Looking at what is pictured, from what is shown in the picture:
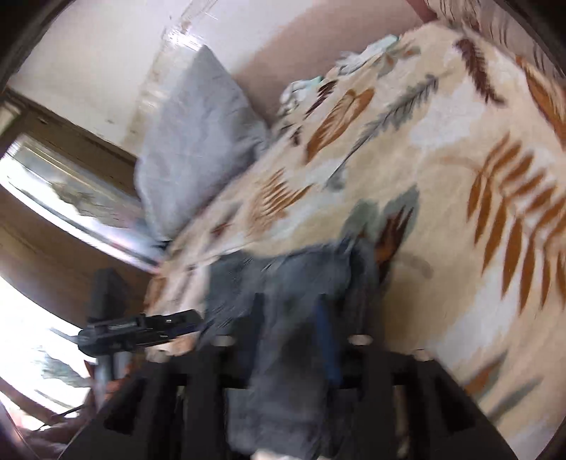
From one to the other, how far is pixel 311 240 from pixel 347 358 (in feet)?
0.577

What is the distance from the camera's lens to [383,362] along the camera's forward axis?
64mm

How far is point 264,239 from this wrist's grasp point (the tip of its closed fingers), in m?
0.193

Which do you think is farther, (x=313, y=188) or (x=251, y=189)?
(x=251, y=189)

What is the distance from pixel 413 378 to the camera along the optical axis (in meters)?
0.058

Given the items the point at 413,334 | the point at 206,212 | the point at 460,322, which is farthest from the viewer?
the point at 206,212

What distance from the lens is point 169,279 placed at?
0.597 m

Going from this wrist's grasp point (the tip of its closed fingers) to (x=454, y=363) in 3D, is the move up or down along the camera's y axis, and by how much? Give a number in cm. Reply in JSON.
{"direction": "down", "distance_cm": 4.1}

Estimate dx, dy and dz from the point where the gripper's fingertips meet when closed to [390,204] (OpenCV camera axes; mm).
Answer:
(96, -71, 55)

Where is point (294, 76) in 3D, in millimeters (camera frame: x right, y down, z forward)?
(24, -455, 471)

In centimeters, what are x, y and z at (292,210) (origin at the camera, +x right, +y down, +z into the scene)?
(0.8, -4.3, 29.5)

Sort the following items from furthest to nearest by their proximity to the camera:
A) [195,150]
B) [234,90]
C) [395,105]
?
1. [195,150]
2. [234,90]
3. [395,105]

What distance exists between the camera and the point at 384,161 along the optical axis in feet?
0.689

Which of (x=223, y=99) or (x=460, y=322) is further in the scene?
(x=223, y=99)

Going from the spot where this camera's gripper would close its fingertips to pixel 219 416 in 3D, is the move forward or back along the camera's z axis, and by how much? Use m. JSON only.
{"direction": "back", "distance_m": 0.085}

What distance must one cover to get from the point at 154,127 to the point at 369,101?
0.628 m

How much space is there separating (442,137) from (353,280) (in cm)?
17.5

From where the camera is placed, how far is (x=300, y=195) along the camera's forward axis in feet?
0.970

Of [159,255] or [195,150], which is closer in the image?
[195,150]

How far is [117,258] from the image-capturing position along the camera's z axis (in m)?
0.842

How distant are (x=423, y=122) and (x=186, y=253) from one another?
2.052ft

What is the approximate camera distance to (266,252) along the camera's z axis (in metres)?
0.297

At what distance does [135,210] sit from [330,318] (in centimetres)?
122.9

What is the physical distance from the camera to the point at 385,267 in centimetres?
16.4

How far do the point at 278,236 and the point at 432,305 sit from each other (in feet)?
0.691

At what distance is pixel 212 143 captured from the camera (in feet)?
1.568

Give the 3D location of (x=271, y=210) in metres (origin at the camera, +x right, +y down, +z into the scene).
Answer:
(-0.024, -0.049, 0.338)
